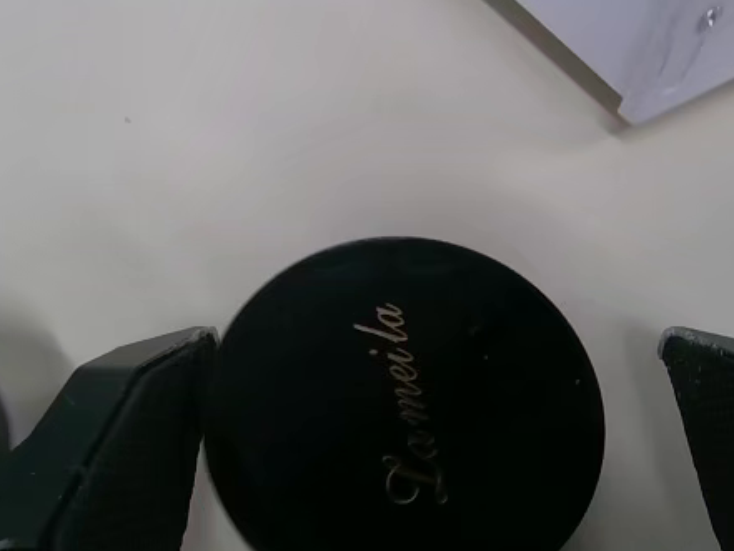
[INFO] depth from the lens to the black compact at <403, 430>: 8.7 cm
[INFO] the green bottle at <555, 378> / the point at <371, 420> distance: Not visible
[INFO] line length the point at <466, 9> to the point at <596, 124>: 5.1 cm
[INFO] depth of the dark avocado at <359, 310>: Can't see any dark avocado
